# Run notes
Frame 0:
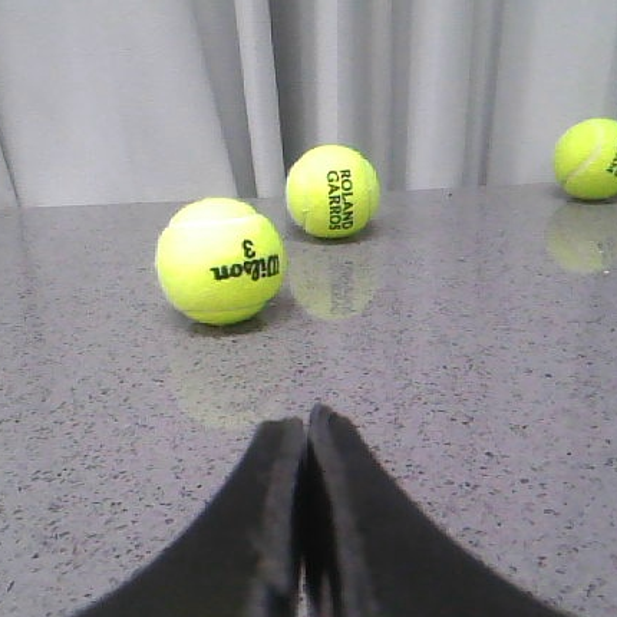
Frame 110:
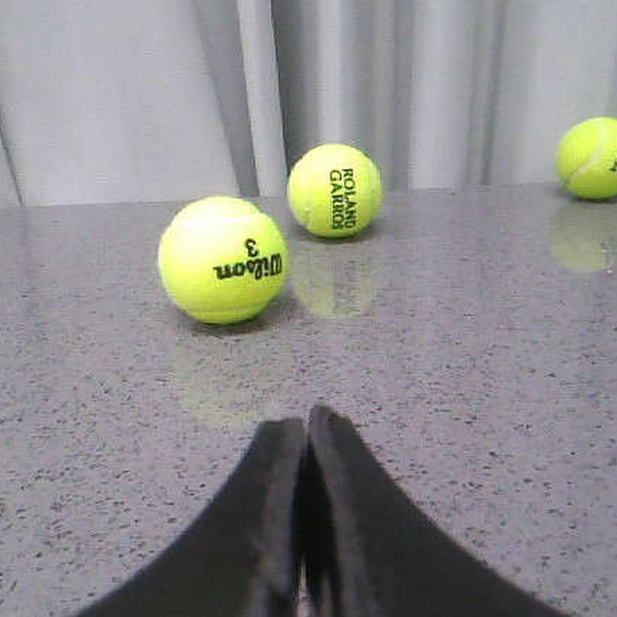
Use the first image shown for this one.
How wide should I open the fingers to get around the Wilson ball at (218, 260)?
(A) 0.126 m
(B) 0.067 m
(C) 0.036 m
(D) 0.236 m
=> B
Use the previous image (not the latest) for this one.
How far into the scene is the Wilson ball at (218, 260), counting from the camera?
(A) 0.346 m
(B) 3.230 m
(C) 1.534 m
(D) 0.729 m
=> A
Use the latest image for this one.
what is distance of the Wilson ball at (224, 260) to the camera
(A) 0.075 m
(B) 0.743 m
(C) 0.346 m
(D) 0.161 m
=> C
